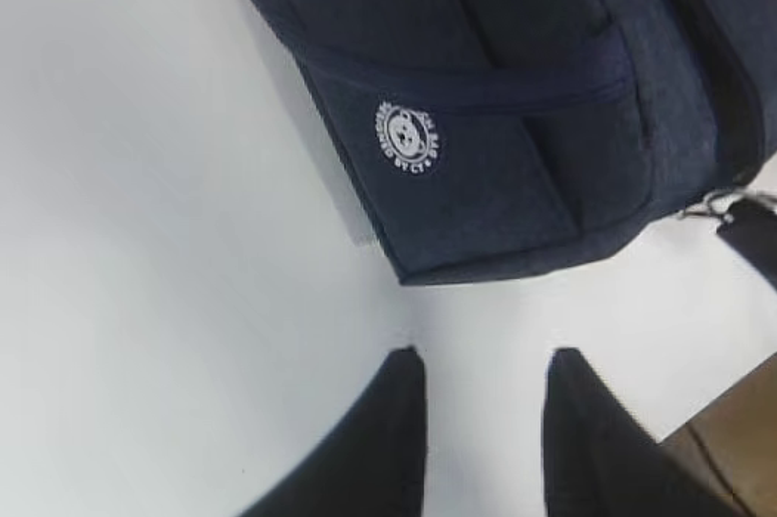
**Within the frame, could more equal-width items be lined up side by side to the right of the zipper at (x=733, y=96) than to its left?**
no

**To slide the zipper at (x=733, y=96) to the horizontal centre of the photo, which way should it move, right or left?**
left

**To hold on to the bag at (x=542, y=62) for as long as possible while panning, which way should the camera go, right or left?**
right

